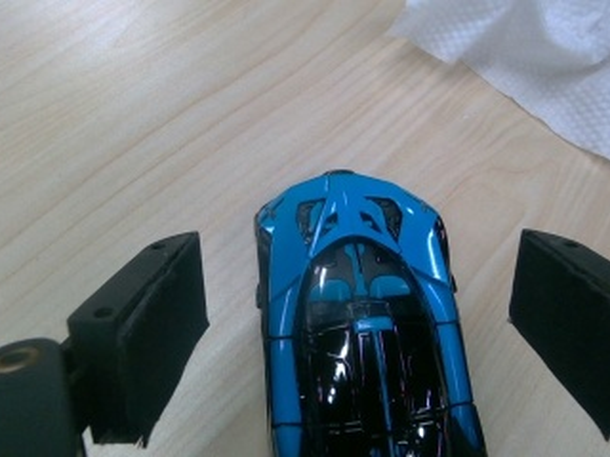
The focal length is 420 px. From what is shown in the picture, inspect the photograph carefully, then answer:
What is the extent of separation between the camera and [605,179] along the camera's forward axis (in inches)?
7.31

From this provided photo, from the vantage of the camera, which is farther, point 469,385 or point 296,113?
point 296,113

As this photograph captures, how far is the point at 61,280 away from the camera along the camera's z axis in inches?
6.02

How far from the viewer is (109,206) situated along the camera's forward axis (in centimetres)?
16.5

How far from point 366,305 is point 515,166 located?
0.355 feet

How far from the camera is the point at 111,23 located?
0.656 feet

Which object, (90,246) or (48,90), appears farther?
(48,90)

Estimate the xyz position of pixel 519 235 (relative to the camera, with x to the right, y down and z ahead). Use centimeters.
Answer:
(9.1, 0.3, 17.2)

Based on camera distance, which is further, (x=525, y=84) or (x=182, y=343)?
(x=525, y=84)

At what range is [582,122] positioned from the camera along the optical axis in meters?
0.191

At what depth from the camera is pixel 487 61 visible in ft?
0.671

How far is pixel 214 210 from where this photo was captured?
0.167 m

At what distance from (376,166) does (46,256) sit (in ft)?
0.442

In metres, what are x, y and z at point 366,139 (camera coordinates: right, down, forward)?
(0.028, -0.040, 0.185)

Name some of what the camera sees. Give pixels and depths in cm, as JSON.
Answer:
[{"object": "car", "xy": [363, 322], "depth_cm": 12.7}]

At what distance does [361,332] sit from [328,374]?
16 millimetres

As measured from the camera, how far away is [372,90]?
196 mm
